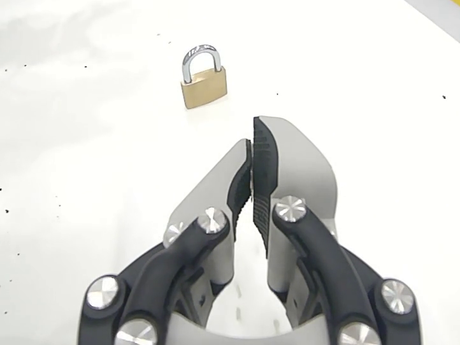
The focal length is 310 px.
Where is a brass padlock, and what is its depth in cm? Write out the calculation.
Location: (201, 87)
Opposite edges: (183, 79), (224, 70)
Size in pixels = sqrt((224 - 183)^2 + (79 - 70)^2) = 42 px
Actual size: about 4.1 cm
Distance from the camera = focal length * actual size / size in pixels = 310 * 4.1 / 42 = 30.3 cm
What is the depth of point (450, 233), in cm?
21.6
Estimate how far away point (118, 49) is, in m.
0.368
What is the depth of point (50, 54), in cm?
36.9
